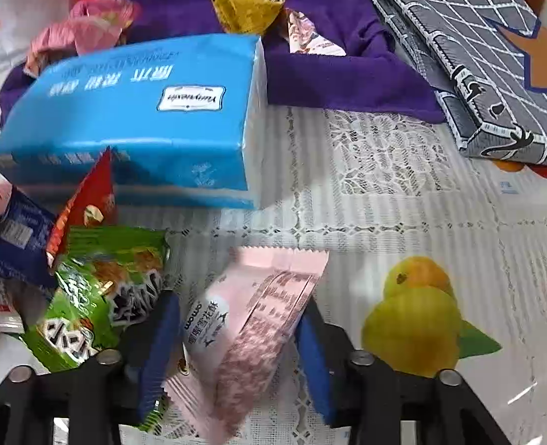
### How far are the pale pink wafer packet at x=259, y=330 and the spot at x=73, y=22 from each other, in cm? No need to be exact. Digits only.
23

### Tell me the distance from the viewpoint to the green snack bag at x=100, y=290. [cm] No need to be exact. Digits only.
9

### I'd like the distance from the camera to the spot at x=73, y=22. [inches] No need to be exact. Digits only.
6

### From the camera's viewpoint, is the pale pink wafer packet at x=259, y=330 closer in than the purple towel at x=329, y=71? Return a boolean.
True

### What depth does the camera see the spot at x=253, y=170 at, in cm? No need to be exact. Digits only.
13

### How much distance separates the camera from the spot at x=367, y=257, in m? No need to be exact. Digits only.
0.14

